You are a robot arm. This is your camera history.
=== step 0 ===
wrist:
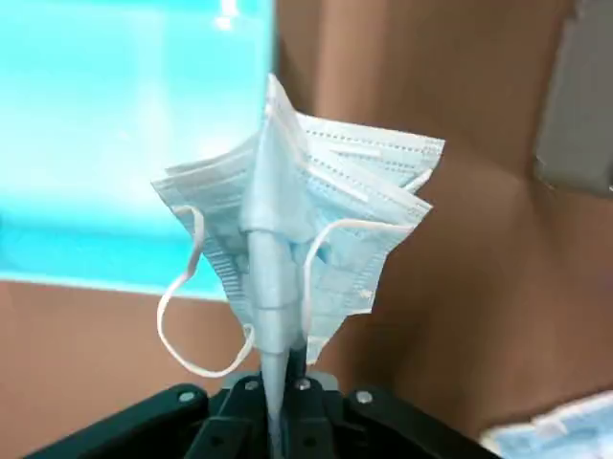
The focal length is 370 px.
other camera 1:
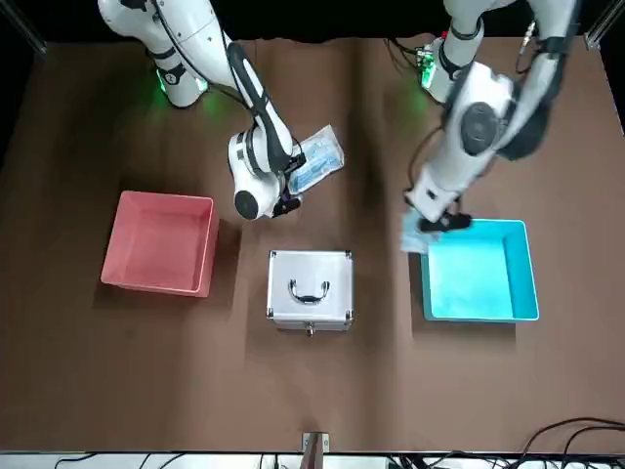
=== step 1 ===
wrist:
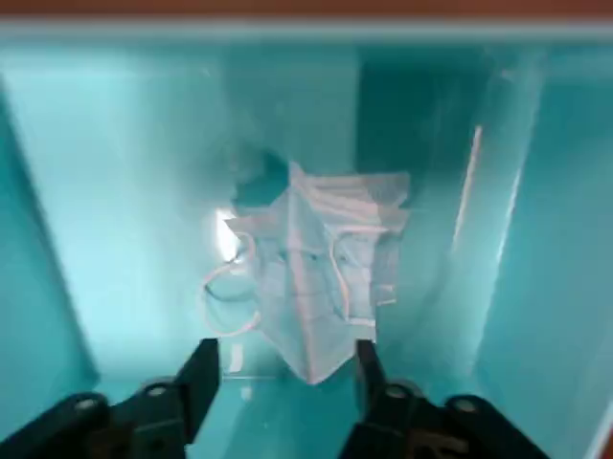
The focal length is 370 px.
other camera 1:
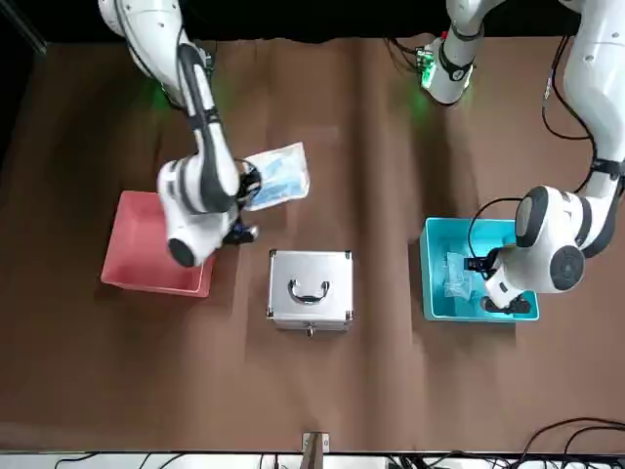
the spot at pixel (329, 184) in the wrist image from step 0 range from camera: 14.5 cm
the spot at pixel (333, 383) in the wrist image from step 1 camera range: 28.1 cm
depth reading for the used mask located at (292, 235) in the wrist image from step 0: 13.6 cm
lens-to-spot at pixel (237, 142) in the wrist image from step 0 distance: 35.0 cm
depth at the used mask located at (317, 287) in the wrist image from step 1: 21.4 cm
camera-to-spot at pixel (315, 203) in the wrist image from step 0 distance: 14.9 cm
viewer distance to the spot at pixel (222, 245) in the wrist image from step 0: 15.2 cm
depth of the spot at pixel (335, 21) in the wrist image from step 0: 32.4 cm
